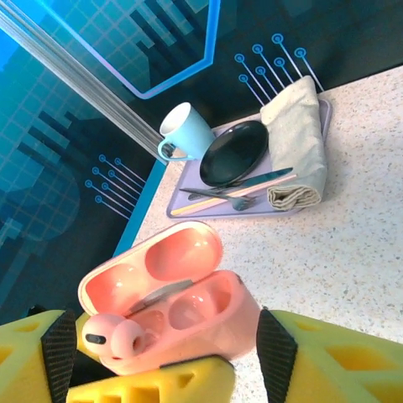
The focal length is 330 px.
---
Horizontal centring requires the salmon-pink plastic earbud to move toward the right.
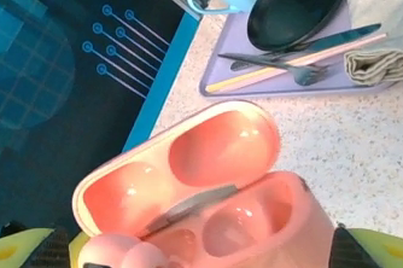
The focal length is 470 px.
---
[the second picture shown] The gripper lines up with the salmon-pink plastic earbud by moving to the left.
